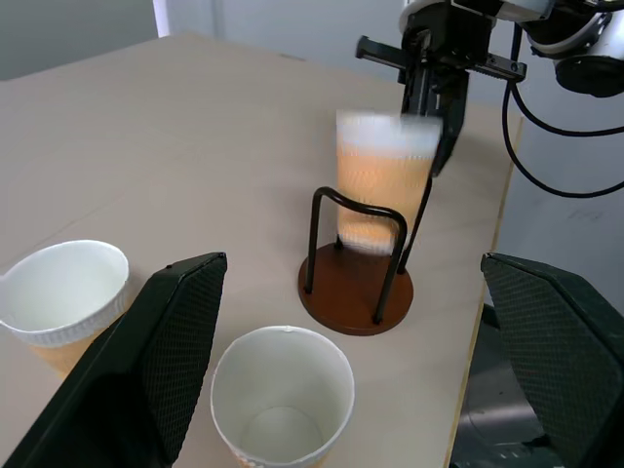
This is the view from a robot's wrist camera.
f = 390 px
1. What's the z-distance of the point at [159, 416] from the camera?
6.4 cm
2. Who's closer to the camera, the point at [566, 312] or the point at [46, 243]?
the point at [566, 312]
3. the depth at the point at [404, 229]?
26.6 cm
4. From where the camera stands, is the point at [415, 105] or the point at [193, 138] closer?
the point at [415, 105]
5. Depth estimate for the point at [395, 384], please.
29.4 cm
